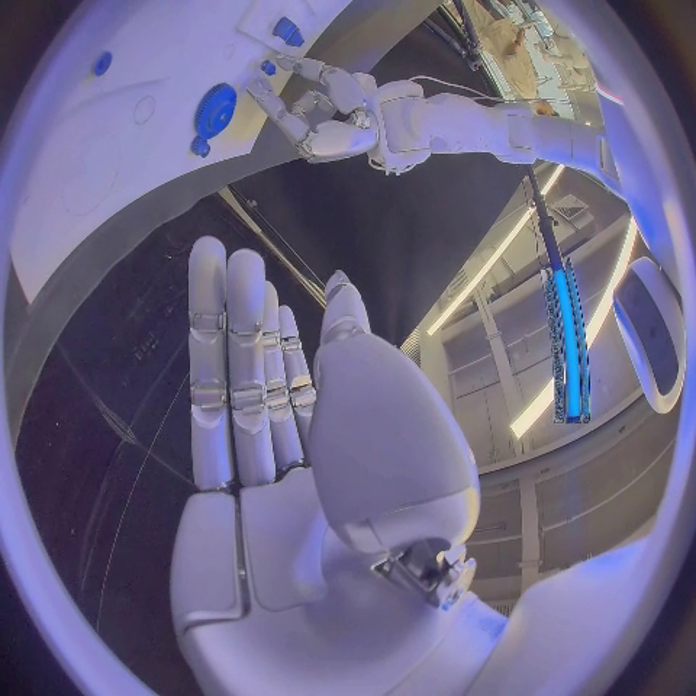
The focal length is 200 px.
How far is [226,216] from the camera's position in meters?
0.70

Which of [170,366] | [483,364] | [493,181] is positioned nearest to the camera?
[170,366]

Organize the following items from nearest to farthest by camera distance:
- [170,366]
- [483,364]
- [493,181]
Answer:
[170,366] → [493,181] → [483,364]

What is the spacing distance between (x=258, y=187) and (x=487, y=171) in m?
1.29

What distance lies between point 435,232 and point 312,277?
724 mm

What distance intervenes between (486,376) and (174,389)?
9.973 feet

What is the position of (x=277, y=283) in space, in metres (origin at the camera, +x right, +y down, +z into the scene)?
(-0.291, -0.234, 0.853)

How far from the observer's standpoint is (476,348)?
7.857ft

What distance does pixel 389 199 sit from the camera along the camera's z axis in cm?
86.7

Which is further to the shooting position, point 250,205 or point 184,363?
point 250,205

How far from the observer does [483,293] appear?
93.14 inches

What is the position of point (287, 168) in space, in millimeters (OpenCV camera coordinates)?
(-258, -693, 779)

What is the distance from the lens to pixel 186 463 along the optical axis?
50.8cm

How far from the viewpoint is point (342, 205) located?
2.886ft

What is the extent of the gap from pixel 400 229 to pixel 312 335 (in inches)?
25.53

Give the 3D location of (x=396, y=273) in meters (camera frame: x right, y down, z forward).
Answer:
(0.318, -0.338, 1.062)

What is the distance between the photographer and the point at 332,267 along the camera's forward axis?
40.46 inches

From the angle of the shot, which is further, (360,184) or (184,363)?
(360,184)

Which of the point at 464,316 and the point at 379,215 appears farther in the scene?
the point at 464,316

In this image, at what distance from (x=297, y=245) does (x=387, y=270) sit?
50.5cm

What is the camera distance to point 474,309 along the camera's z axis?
255.3 centimetres

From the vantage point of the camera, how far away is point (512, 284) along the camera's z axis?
2.23 meters

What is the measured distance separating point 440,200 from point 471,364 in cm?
220.6
